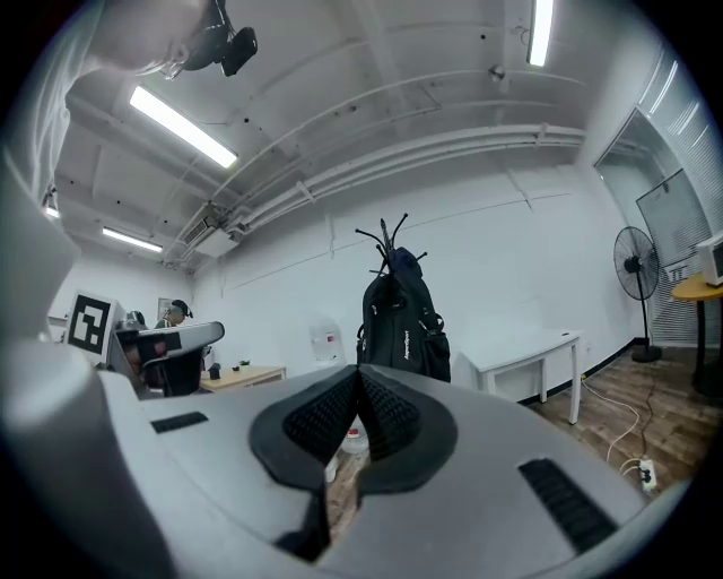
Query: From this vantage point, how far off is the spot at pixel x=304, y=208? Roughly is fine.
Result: 2.5 metres
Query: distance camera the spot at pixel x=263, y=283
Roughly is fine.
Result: 2.5 metres
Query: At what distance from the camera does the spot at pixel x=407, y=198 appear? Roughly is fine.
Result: 2.0 metres
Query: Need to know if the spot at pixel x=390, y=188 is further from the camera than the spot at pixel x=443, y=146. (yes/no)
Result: Yes
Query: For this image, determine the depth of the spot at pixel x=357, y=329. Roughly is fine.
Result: 1.9 metres
